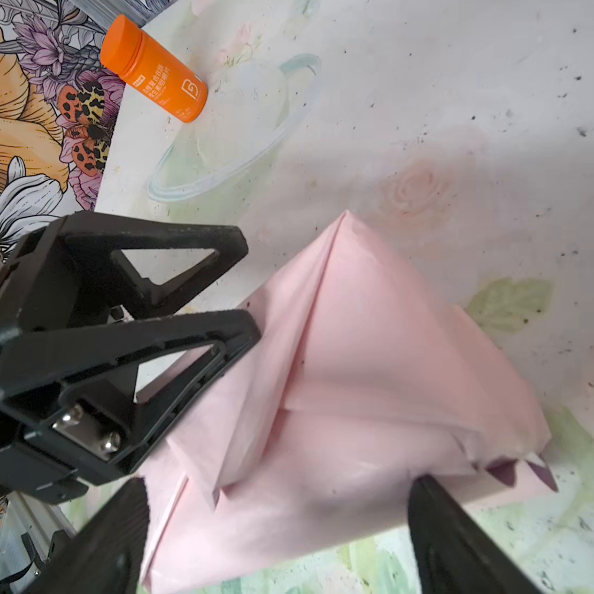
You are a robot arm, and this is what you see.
Lateral offset direction of the orange bottle @ [133, 53] relative to the TCP: left or right?
left

what's the side-to-side gap from the fingers to the paper @ [375, 394]
[cm] Positive means right.
3.0

Estimate how much forward motion is left before the fingertips draw level with the paper @ [375, 394]. [cm]
2.0

